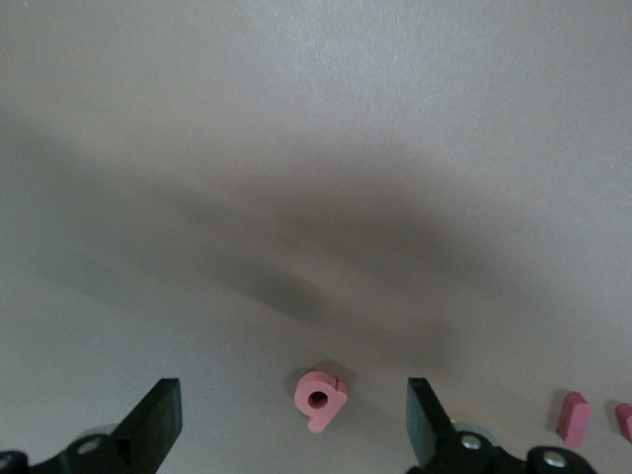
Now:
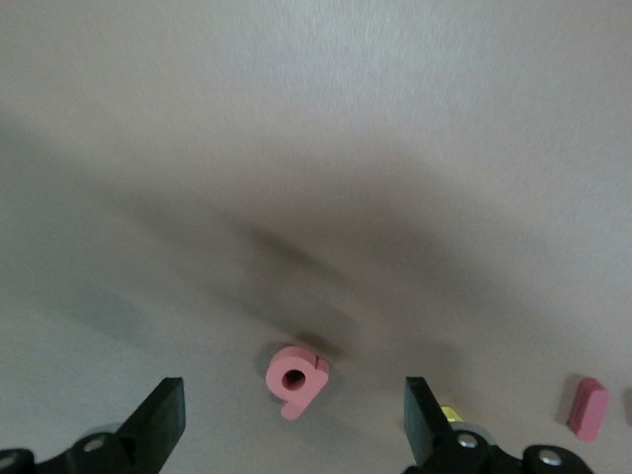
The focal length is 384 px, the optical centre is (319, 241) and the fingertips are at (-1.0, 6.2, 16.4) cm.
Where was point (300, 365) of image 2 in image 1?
[322, 388]
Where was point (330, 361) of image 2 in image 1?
[348, 383]
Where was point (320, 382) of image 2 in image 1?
[340, 401]
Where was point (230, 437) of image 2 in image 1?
[265, 448]
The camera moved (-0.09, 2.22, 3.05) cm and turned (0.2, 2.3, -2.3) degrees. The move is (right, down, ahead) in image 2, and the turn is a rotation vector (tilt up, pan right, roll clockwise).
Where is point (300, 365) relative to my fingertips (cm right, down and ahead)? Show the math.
In image 1: (322, 388)
Lens distortion: small
Without the rotation = (322, 388) rotated by (-0.2, -2.3, 2.3) degrees = (301, 389)
Shift in y = 389 - 365 = 24 px
Pixels from centre = 389 - 241 = 148 px
Depth = (focal length · move down - pixels from centre · move ahead) / shift = (384 · 2.22 - 148 · 3.05) / 24 = (852.48 - 451.4) / 24 = 401.08 / 24 = 16.7 cm
Right of the camera = (x - centre x) · depth / focal length = (300 - 319) · 16.7 / 384 = -0.8 cm
Down from the camera = (y - centre y) · depth / focal length = (365 - 241) · 16.7 / 384 = 5.4 cm
From the fingertips = (right, down, depth) - fingertips = (-0.8, 5.4, 16.7) - (-1.0, 6.2, 16.4) = (0.2, -0.8, 0.3) cm
Is that point where the fingertips would close? yes
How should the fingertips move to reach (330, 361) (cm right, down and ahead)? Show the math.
In image 1: (348, 383)
Lens distortion: small
Without the rotation = (348, 383) rotated by (-0.2, -2.3, 2.3) degrees = (327, 385)
Shift in y = 385 - 361 = 24 px
Pixels from centre = 385 - 241 = 144 px
Depth = (focal length · move down - pixels from centre · move ahead) / shift = (384 · 2.22 - 144 · 3.05) / 24 = (852.48 - 439.2) / 24 = 413.28 / 24 = 17.2 cm
Right of the camera = (x - centre x) · depth / focal length = (330 - 319) · 17.2 / 384 = 0.5 cm
Down from the camera = (y - centre y) · depth / focal length = (361 - 241) · 17.2 / 384 = 5.4 cm
From the fingertips = (right, down, depth) - fingertips = (0.5, 5.4, 17.2) - (-1.0, 6.2, 16.4) = (1.5, -0.8, 0.8) cm
Is that point where the fingertips would close? maybe
